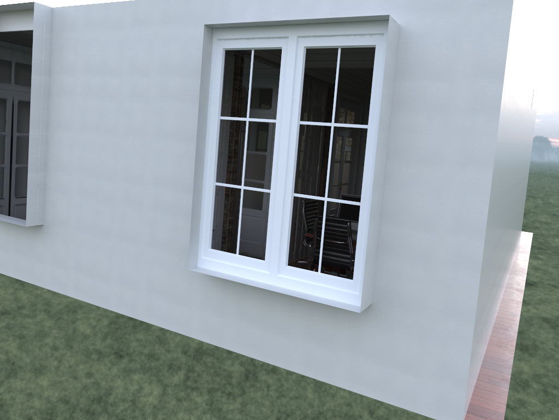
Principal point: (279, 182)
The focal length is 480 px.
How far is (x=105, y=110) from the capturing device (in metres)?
4.77

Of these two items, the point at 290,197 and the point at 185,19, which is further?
the point at 185,19

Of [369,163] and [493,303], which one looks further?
[493,303]

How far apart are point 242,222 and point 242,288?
3.45m

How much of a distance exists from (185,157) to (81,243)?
1.64 m

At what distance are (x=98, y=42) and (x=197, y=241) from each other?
229cm

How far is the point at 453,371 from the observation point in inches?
129

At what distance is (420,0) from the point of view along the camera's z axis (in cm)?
329

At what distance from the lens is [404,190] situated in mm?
3383

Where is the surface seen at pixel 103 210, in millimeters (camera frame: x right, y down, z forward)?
(-1761, 278, 4834)

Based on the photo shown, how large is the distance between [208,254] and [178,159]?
91cm

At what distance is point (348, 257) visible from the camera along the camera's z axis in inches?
212

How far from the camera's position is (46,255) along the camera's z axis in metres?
5.28

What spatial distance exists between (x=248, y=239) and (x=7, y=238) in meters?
3.25

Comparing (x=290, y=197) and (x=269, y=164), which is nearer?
(x=290, y=197)

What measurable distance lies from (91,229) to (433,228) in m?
3.38

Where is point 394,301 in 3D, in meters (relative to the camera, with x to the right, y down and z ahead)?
(0.82, 0.84, 3.45)

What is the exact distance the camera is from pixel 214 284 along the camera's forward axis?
420 centimetres

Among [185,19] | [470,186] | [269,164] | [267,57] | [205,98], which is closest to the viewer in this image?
[470,186]

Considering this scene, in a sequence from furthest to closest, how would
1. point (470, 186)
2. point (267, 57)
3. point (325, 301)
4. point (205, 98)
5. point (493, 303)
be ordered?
point (267, 57) > point (493, 303) > point (205, 98) > point (325, 301) > point (470, 186)

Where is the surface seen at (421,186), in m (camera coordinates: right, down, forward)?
(0.98, 0.03, 3.32)

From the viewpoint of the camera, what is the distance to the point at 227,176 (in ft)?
18.5

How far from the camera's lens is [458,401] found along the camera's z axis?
128 inches
